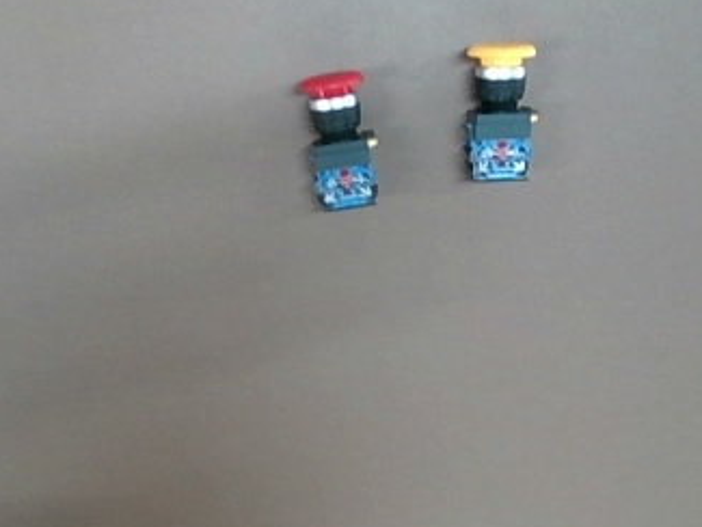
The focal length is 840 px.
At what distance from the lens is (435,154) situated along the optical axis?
0.519 m

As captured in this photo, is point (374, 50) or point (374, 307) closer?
point (374, 50)

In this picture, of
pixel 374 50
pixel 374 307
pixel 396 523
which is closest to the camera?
pixel 374 50

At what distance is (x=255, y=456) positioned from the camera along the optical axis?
56.6 centimetres

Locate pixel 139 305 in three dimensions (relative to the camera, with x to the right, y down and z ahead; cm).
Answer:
(-13.8, 2.8, 53.7)

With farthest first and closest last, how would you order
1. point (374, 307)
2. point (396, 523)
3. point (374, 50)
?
1. point (396, 523)
2. point (374, 307)
3. point (374, 50)

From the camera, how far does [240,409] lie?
55.6cm

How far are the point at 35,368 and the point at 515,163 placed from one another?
335 millimetres

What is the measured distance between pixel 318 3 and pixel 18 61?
18.4 cm

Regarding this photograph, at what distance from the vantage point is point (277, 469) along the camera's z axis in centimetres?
56.9

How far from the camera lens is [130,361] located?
0.546 meters

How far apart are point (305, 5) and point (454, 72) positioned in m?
0.097

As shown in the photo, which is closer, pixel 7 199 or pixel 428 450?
pixel 7 199

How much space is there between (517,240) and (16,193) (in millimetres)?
316

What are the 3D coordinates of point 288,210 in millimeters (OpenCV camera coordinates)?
(-40, -33, 525)

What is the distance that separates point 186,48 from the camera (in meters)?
0.499

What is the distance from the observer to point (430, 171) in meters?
0.521

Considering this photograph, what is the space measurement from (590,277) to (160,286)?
0.903 feet

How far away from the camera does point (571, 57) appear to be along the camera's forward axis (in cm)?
50.6

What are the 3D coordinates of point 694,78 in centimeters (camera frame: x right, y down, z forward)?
(20.5, -11.0, 51.1)

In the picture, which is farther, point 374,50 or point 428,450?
point 428,450

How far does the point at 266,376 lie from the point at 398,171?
16.0 centimetres

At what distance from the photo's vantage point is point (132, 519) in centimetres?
57.6
